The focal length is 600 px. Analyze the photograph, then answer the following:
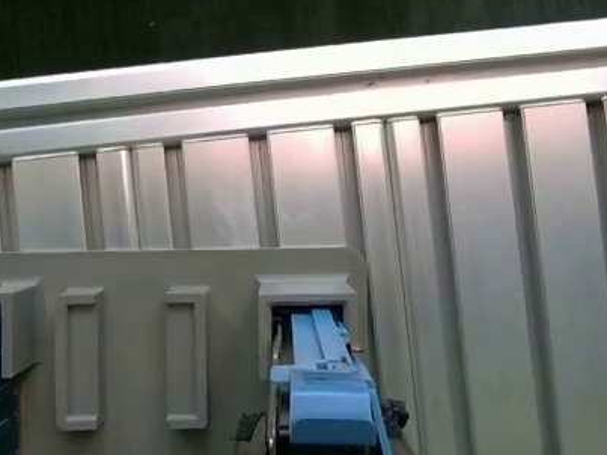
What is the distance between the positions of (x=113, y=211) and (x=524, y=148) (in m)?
0.193

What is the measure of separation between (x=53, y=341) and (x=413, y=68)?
0.667 ft

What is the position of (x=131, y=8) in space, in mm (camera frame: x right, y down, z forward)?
(-320, -408, 1073)

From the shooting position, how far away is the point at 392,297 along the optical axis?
27.8 cm

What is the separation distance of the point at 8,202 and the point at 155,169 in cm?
7.1

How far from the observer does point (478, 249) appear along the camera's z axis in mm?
280

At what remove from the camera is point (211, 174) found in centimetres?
27.3

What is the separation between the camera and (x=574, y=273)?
0.282 m

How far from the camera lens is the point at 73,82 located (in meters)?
0.267

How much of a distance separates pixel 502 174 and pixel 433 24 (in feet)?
2.981

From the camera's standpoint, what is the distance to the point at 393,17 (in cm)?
109.8

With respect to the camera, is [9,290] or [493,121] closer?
[9,290]

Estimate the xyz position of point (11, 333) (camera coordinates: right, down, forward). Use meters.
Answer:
(-0.122, 0.044, 0.248)

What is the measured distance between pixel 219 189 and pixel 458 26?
96.5 centimetres

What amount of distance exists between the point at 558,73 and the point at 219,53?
889 mm

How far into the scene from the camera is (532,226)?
0.282 meters

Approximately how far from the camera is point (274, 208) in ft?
0.904

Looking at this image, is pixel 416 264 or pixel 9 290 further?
pixel 416 264

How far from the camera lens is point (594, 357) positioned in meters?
0.283

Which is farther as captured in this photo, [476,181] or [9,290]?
[476,181]

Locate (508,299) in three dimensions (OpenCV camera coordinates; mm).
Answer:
(94, 33, 281)
